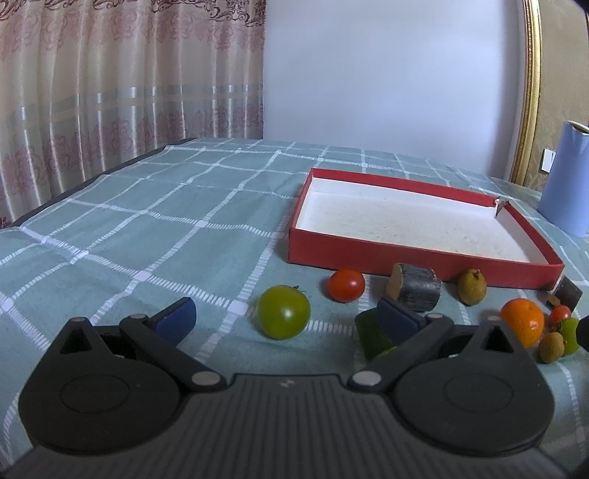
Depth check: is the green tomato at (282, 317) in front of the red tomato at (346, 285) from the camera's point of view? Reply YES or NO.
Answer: YES
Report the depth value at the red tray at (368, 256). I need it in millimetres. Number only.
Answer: 215
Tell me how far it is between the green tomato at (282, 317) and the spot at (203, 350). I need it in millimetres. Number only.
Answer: 53
